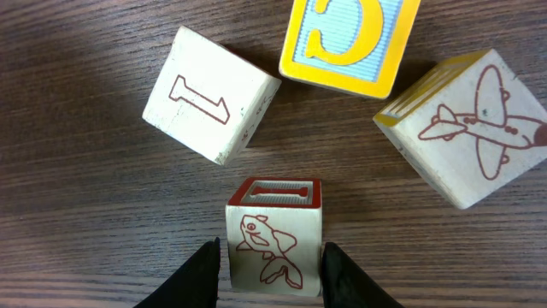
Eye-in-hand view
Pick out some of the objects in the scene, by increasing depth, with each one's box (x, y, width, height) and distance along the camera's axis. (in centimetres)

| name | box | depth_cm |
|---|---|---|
| airplane toy block | [374, 50, 173, 159] | 6.8 |
| airplane toy block | [279, 0, 142, 98] | 6.9 |
| airplane toy block | [143, 27, 137, 138] | 7.8 |
| airplane toy block | [226, 178, 96, 119] | 8.3 |

